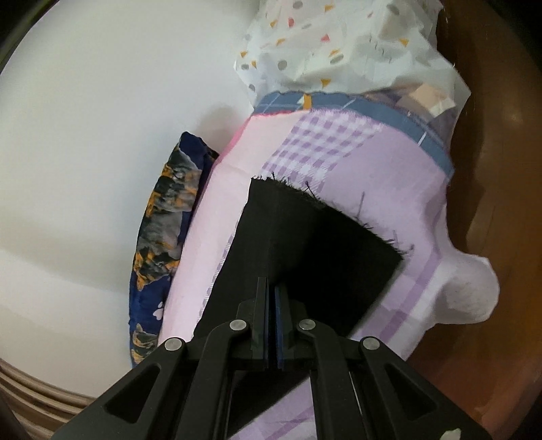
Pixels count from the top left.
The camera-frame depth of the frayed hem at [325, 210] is 17.5 cm.
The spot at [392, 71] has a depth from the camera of 21.2 cm.
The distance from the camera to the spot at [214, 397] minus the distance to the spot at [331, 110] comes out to -22.5 cm.
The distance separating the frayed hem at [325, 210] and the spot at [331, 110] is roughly 19.4 cm.
